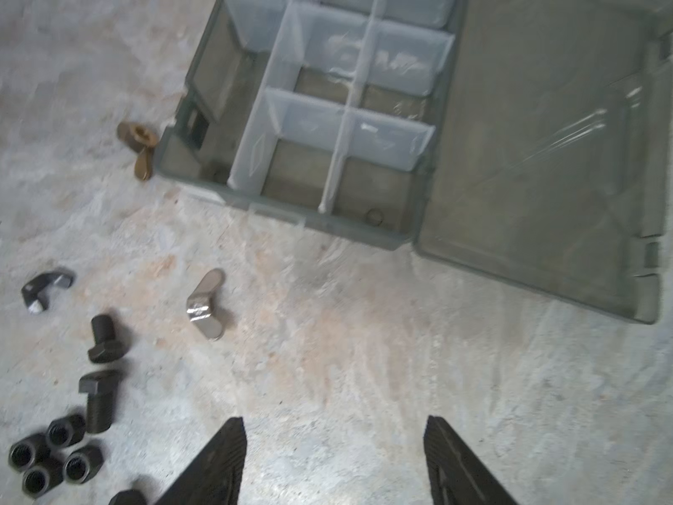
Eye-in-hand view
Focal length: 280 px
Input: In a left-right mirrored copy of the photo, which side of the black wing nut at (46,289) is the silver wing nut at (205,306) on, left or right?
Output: Left.
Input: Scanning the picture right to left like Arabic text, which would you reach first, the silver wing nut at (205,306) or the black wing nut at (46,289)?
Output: The silver wing nut.
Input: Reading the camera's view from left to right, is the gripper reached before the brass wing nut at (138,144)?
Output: No.
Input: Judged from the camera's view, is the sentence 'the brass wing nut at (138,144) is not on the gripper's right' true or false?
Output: True.
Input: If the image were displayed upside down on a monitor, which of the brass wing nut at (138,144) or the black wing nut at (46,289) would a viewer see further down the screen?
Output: The brass wing nut.
